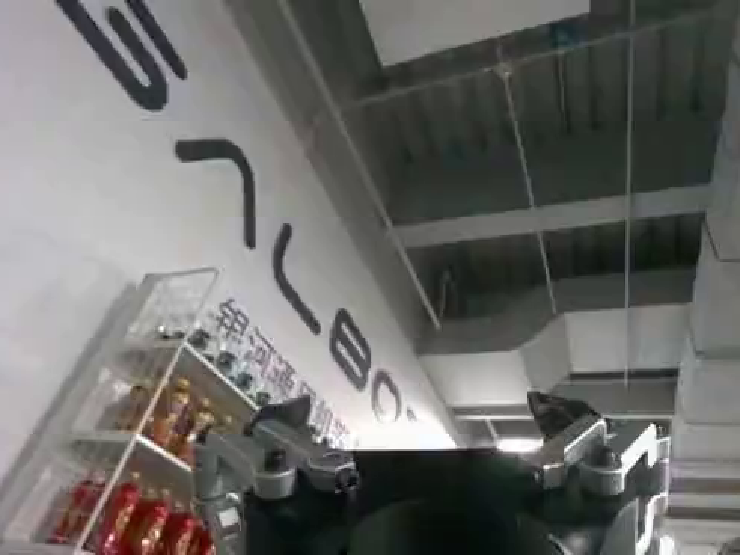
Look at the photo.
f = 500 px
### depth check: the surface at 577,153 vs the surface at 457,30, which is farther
The surface at 577,153.

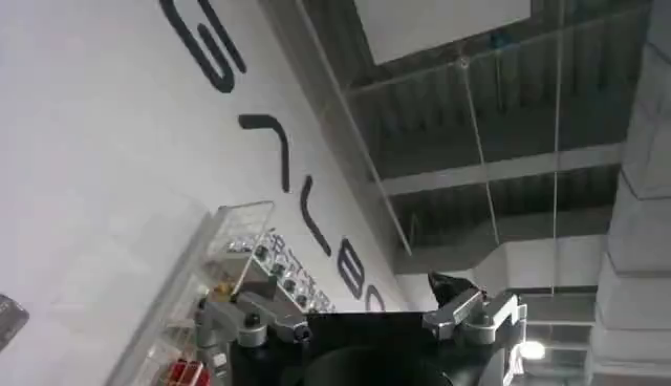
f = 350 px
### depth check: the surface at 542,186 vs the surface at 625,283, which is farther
The surface at 542,186.

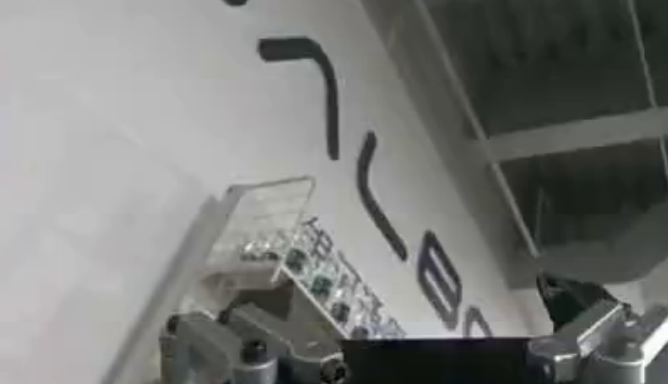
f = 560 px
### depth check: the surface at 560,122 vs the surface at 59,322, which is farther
The surface at 560,122.

